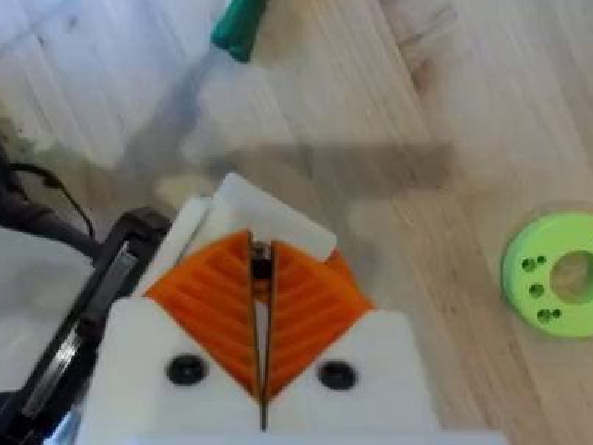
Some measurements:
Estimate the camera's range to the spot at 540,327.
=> About 39.2cm.
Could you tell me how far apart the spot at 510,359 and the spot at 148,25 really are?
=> About 35.8cm.
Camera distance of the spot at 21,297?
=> About 17.3cm.
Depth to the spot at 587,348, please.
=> About 41.4cm.
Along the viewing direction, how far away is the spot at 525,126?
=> About 39.4cm.
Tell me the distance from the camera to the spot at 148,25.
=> About 37.6cm.
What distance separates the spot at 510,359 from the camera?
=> About 41.4cm.
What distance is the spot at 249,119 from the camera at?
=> About 38.6cm.
